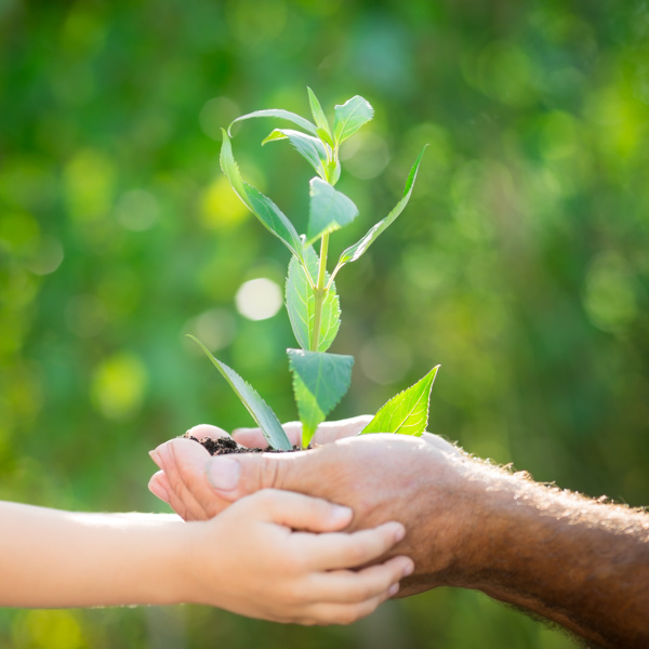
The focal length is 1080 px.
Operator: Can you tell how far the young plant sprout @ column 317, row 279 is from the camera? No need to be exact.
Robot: Depth: 0.57m.
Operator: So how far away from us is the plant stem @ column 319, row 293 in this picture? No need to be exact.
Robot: 0.55m.
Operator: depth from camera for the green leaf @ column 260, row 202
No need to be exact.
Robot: Roughly 0.54m from the viewpoint.
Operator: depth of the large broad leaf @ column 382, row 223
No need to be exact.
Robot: 0.53m.
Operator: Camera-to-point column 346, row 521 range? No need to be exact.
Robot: Point column 346, row 521 sits about 0.51m away.
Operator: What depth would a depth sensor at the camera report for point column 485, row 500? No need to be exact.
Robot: Roughly 0.56m from the viewpoint.
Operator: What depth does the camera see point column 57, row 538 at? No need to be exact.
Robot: Maybe 0.53m.
